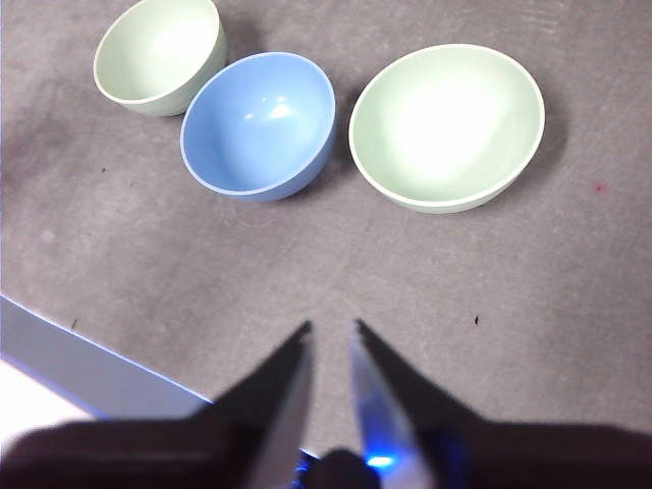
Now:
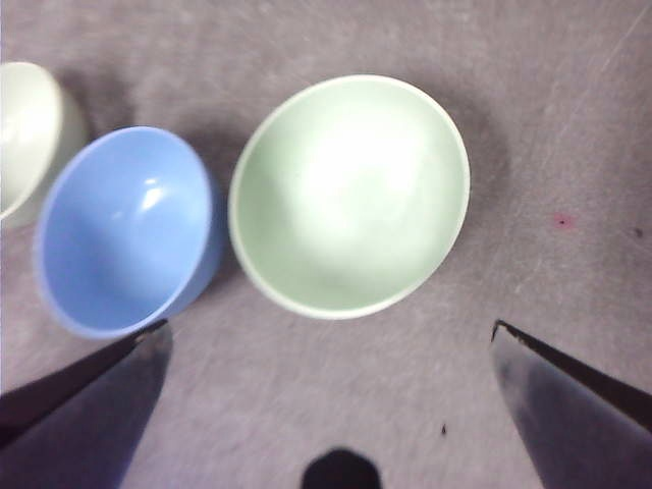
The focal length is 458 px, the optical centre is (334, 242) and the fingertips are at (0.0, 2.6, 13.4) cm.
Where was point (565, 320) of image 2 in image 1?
[588, 256]
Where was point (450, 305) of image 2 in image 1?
[500, 233]
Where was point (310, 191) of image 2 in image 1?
[403, 131]
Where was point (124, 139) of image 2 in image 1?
[271, 58]
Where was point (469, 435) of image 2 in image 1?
[496, 326]
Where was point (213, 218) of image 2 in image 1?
[332, 129]
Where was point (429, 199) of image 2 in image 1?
[501, 150]
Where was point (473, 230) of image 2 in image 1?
[528, 183]
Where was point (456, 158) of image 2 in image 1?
[533, 119]
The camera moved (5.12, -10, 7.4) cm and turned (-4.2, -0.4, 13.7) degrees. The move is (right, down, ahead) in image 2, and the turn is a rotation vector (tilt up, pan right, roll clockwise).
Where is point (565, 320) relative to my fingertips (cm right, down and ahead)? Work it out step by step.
Same point in image 1: (588, 256)
Lens distortion: small
Without the rotation = (588, 256) rotated by (4.2, 0.4, -13.7) degrees = (586, 161)
Parallax in y = 161 - 320 = -159 px
Pixels from centre = 161 - 242 = -81 px
Depth = (focal length * move down - pixels from centre * move ahead) / parallax = (458 * (-10) - (-81) * 7.4) / (-159) = (-4580 - (-599.4)) / (-159) = -3980.6 / (-159) = 25.0 cm
Right of the camera = (x - centre x) * depth / focal length = (565 - 334) * 25.0 / 458 = 12.6 cm
Down from the camera = (y - centre y) * depth / focal length = (320 - 242) * 25.0 / 458 = 4.3 cm
From the fingertips = (right, down, depth) - fingertips = (12.6, 4.3, 25.0) - (0.0, 2.6, 13.4) = (12.6, 1.7, 11.6) cm
If I closed now, would that point be between the fingertips? no
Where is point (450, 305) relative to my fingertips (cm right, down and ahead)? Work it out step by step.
Same point in image 1: (500, 233)
Lens distortion: small
Without the rotation = (500, 233) rotated by (4.2, 0.4, -13.7) degrees = (494, 160)
Parallax in y = 160 - 305 = -145 px
Pixels from centre = 160 - 242 = -82 px
Depth = (focal length * move down - pixels from centre * move ahead) / parallax = (458 * (-10) - (-82) * 7.4) / (-145) = (-4580 - (-606.8)) / (-145) = -3973.2 / (-145) = 27.4 cm
Right of the camera = (x - centre x) * depth / focal length = (450 - 334) * 27.4 / 458 = 6.9 cm
Down from the camera = (y - centre y) * depth / focal length = (305 - 242) * 27.4 / 458 = 3.8 cm
From the fingertips = (right, down, depth) - fingertips = (6.9, 3.8, 27.4) - (0.0, 2.6, 13.4) = (6.9, 1.2, 14.0) cm
If I closed now, would that point be between the fingertips? no
